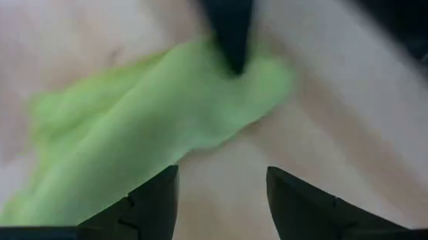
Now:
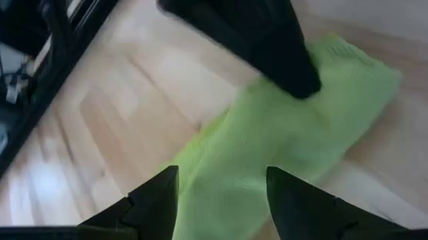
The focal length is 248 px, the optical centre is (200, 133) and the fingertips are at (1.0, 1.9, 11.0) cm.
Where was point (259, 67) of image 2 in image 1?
[219, 32]
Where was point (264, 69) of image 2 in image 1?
[222, 37]
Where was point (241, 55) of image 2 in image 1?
[207, 10]
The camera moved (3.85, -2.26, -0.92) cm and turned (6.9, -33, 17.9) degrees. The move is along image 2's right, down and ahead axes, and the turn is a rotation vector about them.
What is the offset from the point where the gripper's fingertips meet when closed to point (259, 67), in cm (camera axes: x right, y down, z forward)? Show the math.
Match in image 1: (219, 32)
Lens distortion: small
Corrected for the turn = (219, 32) rotated by (-6.9, 33, -17.9) degrees = (344, 24)
Parallax in x = 344 - 259 = 85 px
Pixels from centre = 344 - 200 = 144 px
Depth = (focal length * move right - pixels from centre * move ahead) / parallax = (248 * 3.85 - 144 * (-0.92)) / 85 = (954.8 - (-132.48)) / 85 = 1087.28 / 85 = 12.8 cm
Right of the camera = (x - centre x) * depth / focal length = (259 - 200) * 12.8 / 248 = 3.0 cm
Down from the camera = (y - centre y) * depth / focal length = (67 - 133) * 12.8 / 248 = -3.4 cm
Offset = (right, down, depth) - fingertips = (3.0, -3.4, 12.8) - (1.0, 1.9, 11.0) = (2.0, -5.3, 1.8) cm
Is that point where the fingertips would close? no
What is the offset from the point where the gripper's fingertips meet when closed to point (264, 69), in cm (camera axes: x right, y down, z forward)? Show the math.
Match in image 1: (222, 37)
Lens distortion: small
Corrected for the turn = (222, 37) rotated by (-6.9, 33, -17.9) degrees = (350, 27)
Parallax in x = 350 - 264 = 86 px
Pixels from centre = 350 - 200 = 150 px
Depth = (focal length * move right - pixels from centre * move ahead) / parallax = (248 * 3.85 - 150 * (-0.92)) / 86 = (954.8 - (-138)) / 86 = 1092.8 / 86 = 12.7 cm
Right of the camera = (x - centre x) * depth / focal length = (264 - 200) * 12.7 / 248 = 3.3 cm
Down from the camera = (y - centre y) * depth / focal length = (69 - 133) * 12.7 / 248 = -3.3 cm
Offset = (right, down, depth) - fingertips = (3.3, -3.3, 12.7) - (1.0, 1.9, 11.0) = (2.3, -5.2, 1.7) cm
Is that point where the fingertips would close? no
